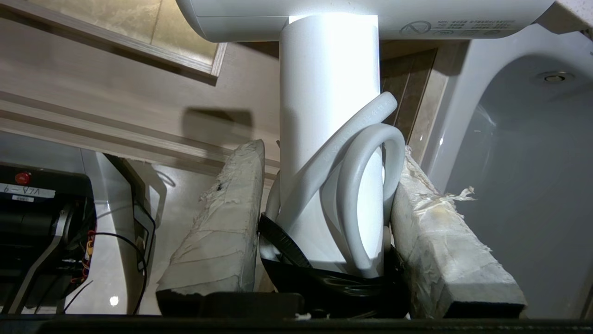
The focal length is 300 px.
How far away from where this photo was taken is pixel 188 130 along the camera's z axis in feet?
2.429

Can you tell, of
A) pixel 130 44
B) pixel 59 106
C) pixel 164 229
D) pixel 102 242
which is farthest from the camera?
pixel 164 229

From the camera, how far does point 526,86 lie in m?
0.752

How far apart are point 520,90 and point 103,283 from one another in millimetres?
1205

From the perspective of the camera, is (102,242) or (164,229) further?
(164,229)

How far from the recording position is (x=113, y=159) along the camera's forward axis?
721 millimetres

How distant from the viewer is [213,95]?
74.1cm

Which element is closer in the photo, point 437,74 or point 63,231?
point 437,74

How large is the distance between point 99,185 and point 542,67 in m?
1.067

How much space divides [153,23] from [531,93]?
107.0cm

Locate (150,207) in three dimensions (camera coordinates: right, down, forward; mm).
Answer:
(-441, 114, 893)

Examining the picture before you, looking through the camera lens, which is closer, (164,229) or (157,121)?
(157,121)

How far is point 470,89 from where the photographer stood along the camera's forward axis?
575 millimetres

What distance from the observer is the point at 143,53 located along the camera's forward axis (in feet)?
1.912

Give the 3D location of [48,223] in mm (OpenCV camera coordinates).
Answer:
(-614, 133, 729)

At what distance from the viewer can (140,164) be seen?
2.641ft

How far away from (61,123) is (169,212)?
0.462 m

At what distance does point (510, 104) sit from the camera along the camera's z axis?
837 mm

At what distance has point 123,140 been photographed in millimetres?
583

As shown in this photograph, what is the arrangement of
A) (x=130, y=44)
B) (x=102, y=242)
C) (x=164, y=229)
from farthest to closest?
(x=164, y=229), (x=102, y=242), (x=130, y=44)

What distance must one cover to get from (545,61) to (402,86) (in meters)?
0.318

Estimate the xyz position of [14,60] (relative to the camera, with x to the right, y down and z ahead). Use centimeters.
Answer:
(-57.0, -22.1, 59.5)

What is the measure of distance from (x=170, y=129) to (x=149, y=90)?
0.330ft
